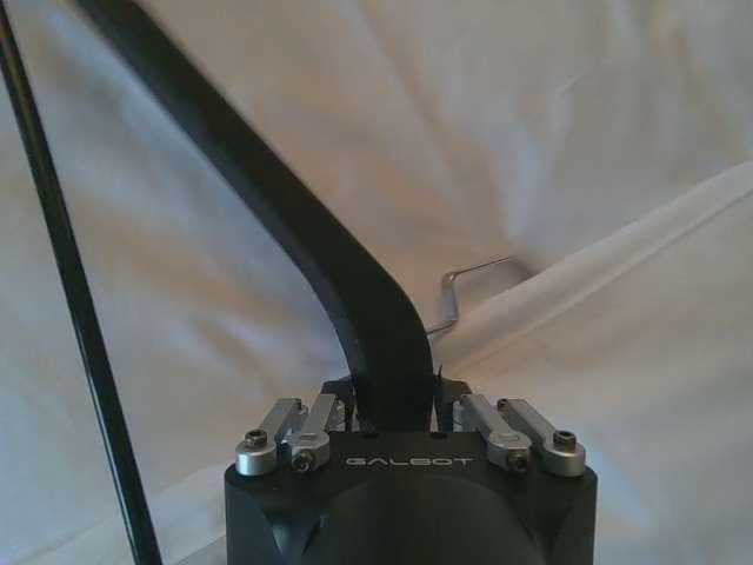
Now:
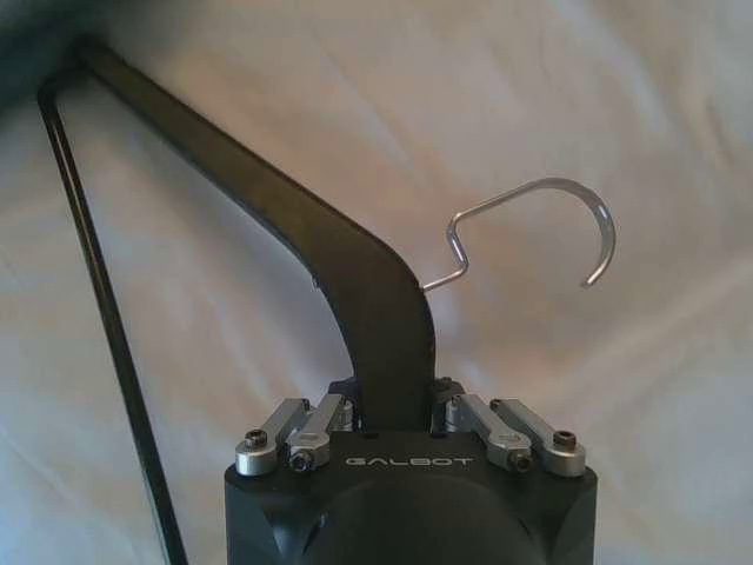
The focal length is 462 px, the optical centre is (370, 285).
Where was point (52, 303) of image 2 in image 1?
out of view
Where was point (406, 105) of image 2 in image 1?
out of view
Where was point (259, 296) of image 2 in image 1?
[211, 166]
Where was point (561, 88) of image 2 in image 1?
out of view
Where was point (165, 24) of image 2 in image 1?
out of view
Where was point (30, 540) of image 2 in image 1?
out of view
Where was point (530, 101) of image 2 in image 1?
out of view
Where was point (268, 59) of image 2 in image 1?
out of view
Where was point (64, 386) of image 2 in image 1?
out of view
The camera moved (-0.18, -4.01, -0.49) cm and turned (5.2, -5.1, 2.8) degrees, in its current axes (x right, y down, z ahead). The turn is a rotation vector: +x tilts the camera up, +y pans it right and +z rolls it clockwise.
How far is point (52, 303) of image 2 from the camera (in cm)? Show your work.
Same point in image 1: out of view, so can't triangulate
Estimated depth ≈ 23.5 cm
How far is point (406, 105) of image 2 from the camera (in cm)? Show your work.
Same point in image 1: out of view, so can't triangulate
Estimated depth ≈ 26.2 cm
